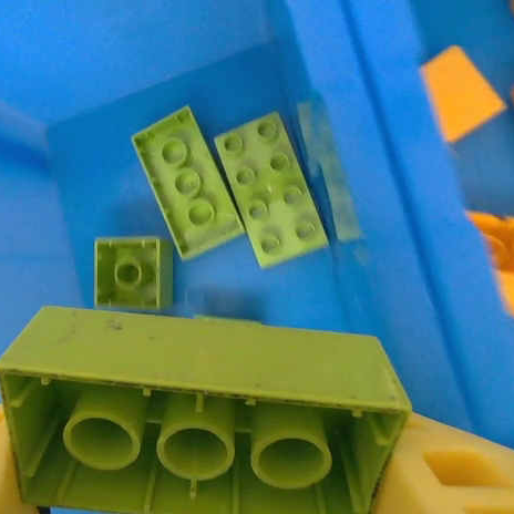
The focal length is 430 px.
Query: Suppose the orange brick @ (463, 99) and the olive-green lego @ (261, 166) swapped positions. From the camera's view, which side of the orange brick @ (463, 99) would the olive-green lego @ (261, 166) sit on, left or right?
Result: right
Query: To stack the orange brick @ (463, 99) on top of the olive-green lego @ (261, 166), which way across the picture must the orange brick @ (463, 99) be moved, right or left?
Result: left
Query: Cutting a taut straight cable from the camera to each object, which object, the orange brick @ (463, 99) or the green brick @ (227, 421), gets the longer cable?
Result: the orange brick
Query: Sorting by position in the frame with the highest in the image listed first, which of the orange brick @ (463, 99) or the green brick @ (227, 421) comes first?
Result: the orange brick
